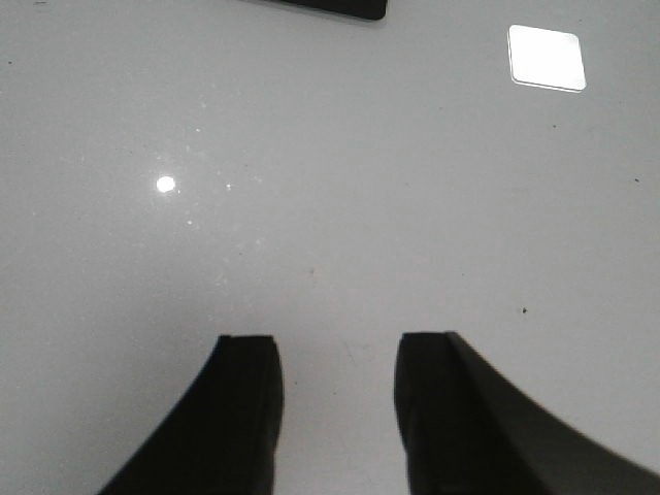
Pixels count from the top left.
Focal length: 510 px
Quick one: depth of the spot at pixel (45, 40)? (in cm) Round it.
42 centimeters.
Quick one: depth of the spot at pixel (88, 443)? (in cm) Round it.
29 centimeters.
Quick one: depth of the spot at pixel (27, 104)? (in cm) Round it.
39 centimeters.
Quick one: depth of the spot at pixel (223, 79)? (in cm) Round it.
42 centimeters.
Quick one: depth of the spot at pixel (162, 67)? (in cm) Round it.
42 centimeters.
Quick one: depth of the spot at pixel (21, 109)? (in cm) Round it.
38 centimeters.
